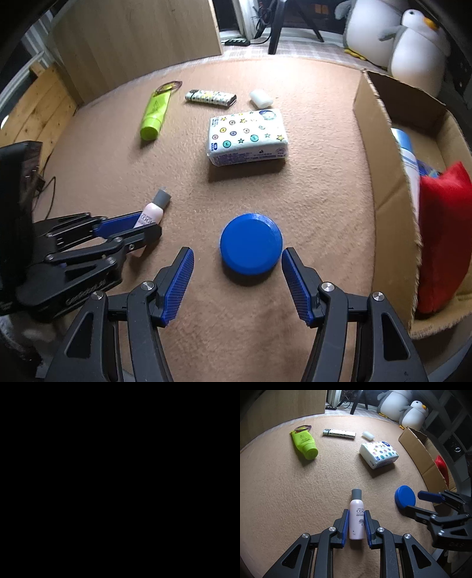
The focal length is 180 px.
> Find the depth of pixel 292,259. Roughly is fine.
4in
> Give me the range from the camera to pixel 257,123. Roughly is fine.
6in
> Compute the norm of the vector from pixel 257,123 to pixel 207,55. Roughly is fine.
12in
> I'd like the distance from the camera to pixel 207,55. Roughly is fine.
12in
